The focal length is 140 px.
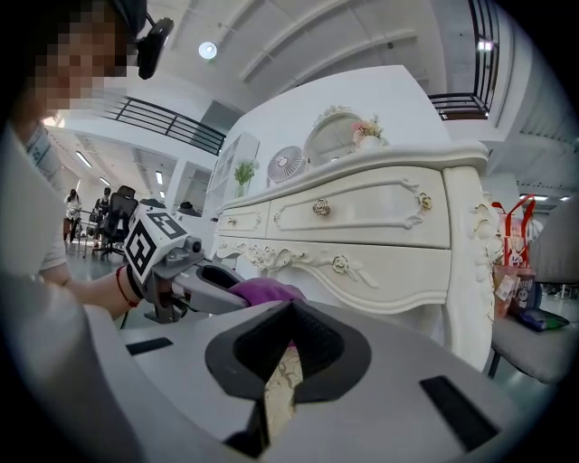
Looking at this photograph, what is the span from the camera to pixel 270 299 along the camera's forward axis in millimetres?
155

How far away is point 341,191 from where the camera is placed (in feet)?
0.761

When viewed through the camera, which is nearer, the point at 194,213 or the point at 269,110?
the point at 269,110

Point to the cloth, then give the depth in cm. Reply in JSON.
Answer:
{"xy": [262, 291], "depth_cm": 15.9}

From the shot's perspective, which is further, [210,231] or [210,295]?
[210,231]

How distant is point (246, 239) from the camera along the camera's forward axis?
46.1 centimetres

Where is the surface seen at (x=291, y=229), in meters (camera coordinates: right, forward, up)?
(-0.001, 0.324, 0.008)

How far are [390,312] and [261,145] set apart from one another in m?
1.866

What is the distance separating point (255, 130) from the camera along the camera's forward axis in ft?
5.938

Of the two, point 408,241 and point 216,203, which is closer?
point 408,241

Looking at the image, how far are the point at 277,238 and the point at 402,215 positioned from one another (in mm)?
282

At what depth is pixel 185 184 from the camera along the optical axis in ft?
10.613

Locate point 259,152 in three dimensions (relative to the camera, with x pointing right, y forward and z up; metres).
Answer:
(-0.398, 1.489, 0.972)

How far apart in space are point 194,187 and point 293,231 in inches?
175.55

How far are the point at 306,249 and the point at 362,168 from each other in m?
0.183

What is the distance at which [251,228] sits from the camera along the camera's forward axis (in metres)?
0.456

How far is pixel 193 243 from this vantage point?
0.177 metres

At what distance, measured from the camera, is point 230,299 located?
0.474 feet
